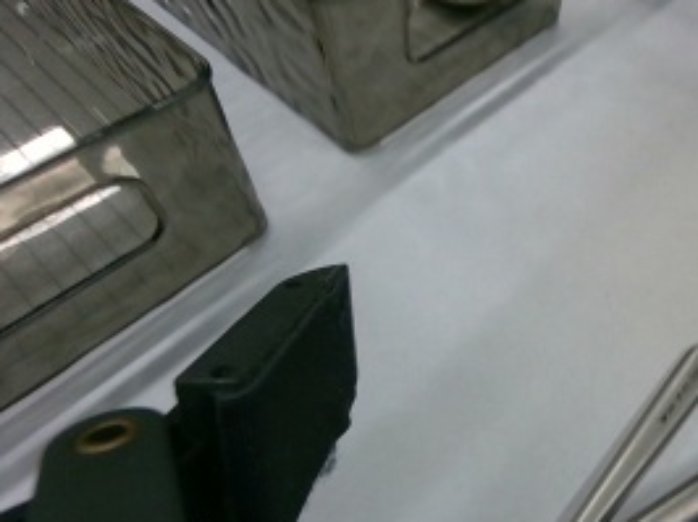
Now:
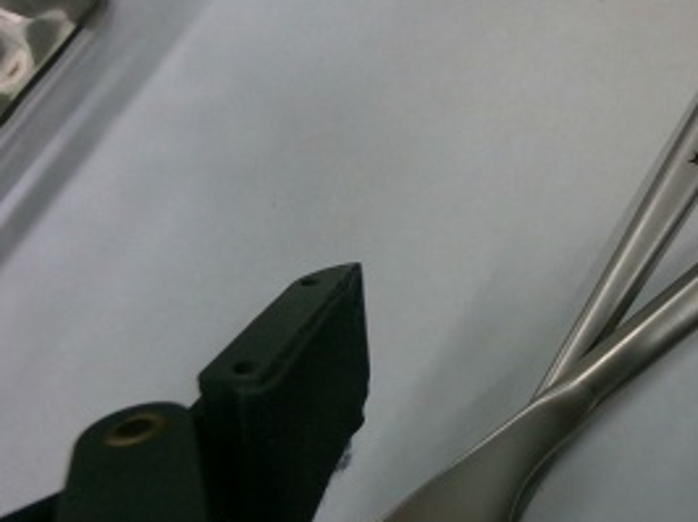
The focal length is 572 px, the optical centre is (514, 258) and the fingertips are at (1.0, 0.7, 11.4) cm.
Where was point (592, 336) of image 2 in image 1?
out of view
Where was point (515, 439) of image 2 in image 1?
out of view
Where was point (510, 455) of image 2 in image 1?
out of view
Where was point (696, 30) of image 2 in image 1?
[670, 326]
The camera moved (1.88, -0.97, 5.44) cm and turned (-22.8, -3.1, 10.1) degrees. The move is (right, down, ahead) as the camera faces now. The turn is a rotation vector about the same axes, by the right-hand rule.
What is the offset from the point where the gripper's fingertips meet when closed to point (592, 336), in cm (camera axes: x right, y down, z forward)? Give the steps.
Same point in image 1: out of view, so can't triangulate
Depth by eye ≈ 13.9 cm
Right of the camera = (x - centre x) · depth / focal length = (592 - 514) · 13.9 / 572 = 1.9 cm
Down from the camera = (y - centre y) · depth / focal length = (336 - 258) · 13.9 / 572 = 1.9 cm
Offset = (right, down, depth) - fingertips = (1.9, 1.9, 13.9) - (1.0, 0.7, 11.4) = (0.9, 1.2, 2.5) cm
Would closing now pinch that exact spot? no
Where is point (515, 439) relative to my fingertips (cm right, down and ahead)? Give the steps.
Same point in image 1: out of view, so can't triangulate
Depth by eye ≈ 12.9 cm
Right of the camera = (x - centre x) · depth / focal length = (515 - 514) · 12.9 / 572 = 0.0 cm
Down from the camera = (y - centre y) · depth / focal length = (439 - 258) · 12.9 / 572 = 4.1 cm
Offset = (right, down, depth) - fingertips = (0.0, 4.1, 12.9) - (1.0, 0.7, 11.4) = (-1.0, 3.4, 1.5) cm
Would closing now pinch that exact spot? no
